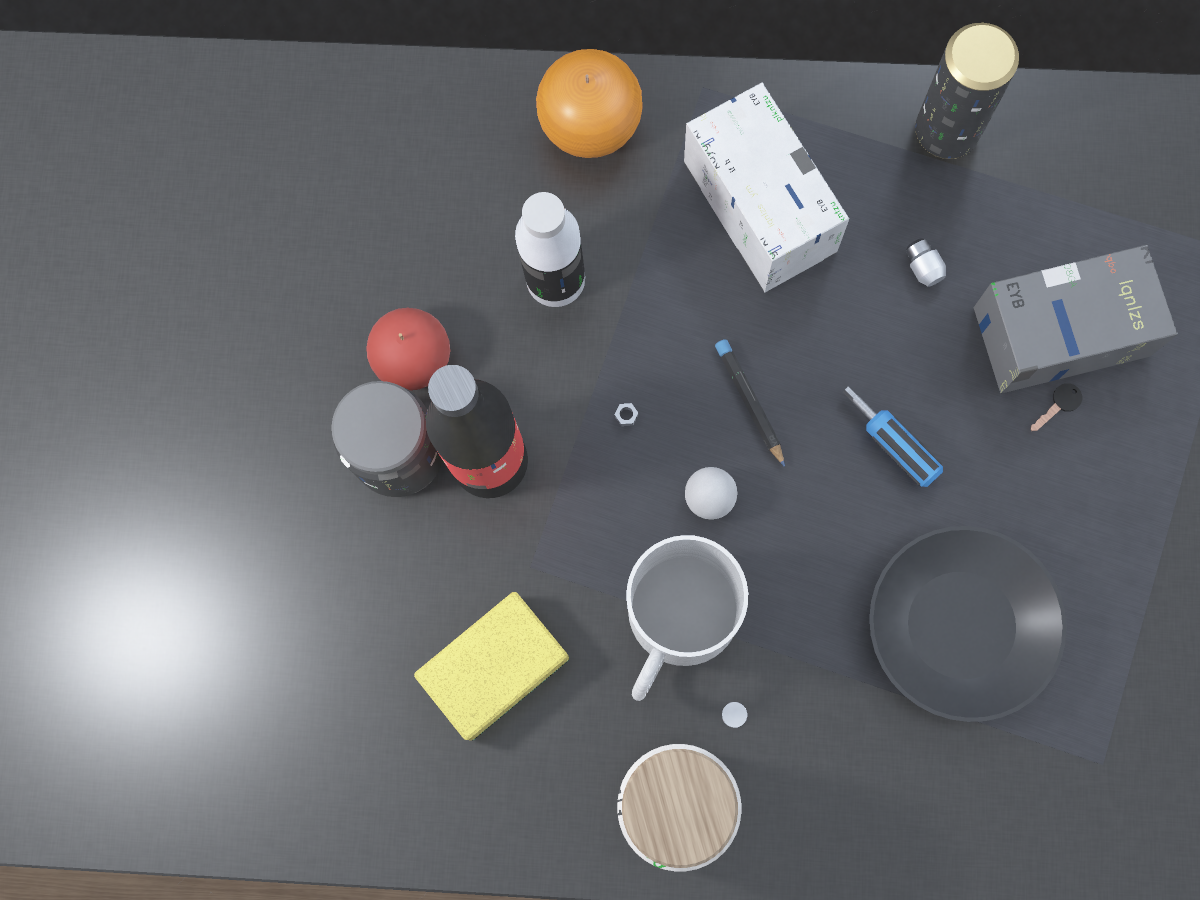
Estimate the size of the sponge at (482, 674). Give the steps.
Real size ≈ 9.7 cm
Endpoints: (440, 709), (542, 625)
Size in the image = √((542 - 440)² + (709 - 625)²) = 132 px
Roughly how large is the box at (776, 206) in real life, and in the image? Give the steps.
Real size ≈ 14.1 cm
Endpoints: (716, 108), (812, 265)
Size in the image = √((812 - 716)² + (265 - 108)²) = 184 px
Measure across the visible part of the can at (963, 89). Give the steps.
Real size ≈ 5.2 cm
Endpoints: (934, 75), (996, 106)
Size in the image = √((996 - 934)² + (106 - 75)²) = 69 px
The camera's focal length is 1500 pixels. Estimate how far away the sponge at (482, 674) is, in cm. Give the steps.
Depth = focal length · real size / size in the image = 1500 · 9.7 / 132 = 110.2 cm
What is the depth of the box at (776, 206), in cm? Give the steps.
Depth = focal length · real size / size in the image = 1500 · 14.1 / 184 = 114.9 cm
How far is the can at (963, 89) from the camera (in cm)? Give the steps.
Depth = focal length · real size / size in the image = 1500 · 5.2 / 69 = 113.0 cm
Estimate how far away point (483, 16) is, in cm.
161.7
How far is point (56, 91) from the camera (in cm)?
124.9
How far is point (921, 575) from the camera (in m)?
1.136
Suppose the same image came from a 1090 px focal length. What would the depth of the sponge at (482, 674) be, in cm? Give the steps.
Depth = focal length · real size / size in the image = 1090 · 9.7 / 132 = 80.1 cm
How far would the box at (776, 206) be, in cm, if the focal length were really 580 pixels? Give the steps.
Depth = focal length · real size / size in the image = 580 · 14.1 / 184 = 44.4 cm
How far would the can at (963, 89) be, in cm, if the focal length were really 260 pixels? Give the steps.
Depth = focal length · real size / size in the image = 260 · 5.2 / 69 = 19.6 cm
